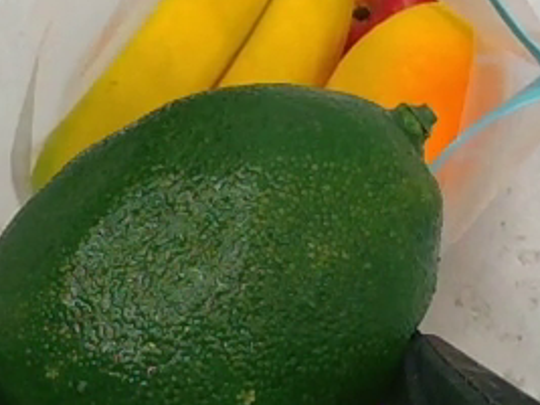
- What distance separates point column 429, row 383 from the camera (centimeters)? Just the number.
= 12.5
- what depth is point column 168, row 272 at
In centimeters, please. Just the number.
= 11.9
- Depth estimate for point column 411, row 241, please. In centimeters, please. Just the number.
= 13.4
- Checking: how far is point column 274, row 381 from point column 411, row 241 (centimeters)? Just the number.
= 3.1
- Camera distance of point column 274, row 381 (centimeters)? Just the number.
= 12.0
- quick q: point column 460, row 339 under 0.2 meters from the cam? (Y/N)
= N
